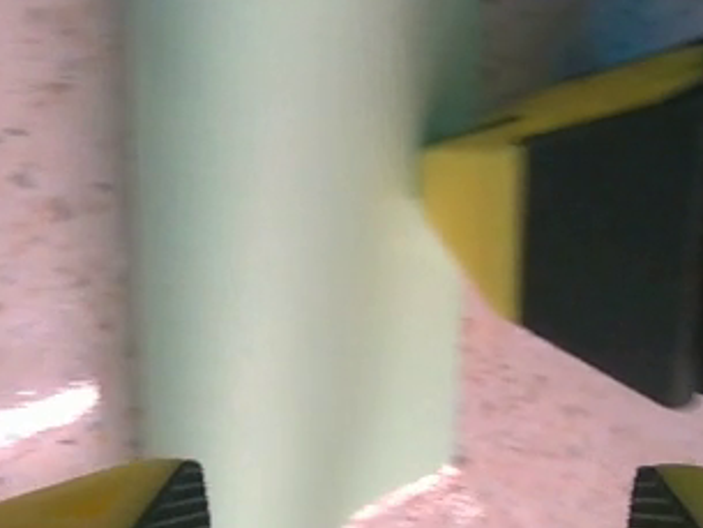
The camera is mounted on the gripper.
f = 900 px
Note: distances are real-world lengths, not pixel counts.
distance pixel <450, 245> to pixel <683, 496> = 11 centimeters
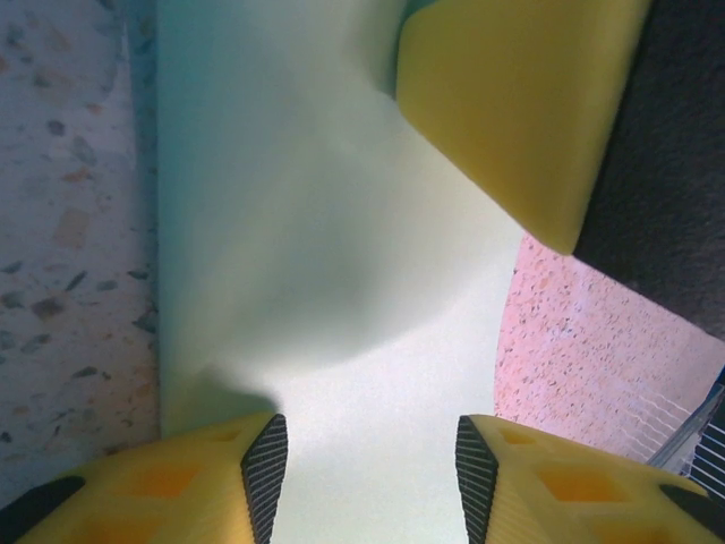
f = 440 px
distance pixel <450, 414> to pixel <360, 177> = 9 centimeters
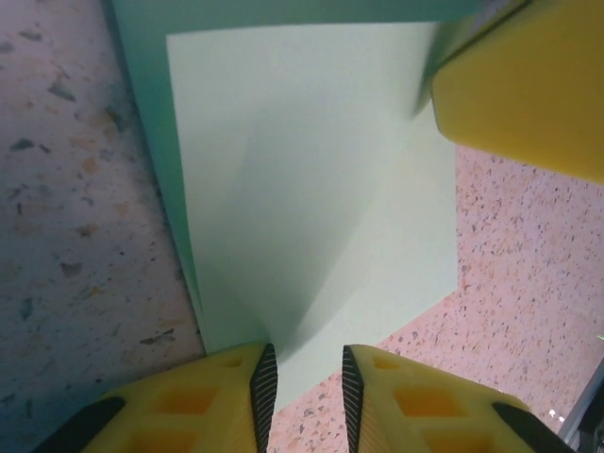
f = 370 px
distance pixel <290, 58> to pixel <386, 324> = 8 centimeters
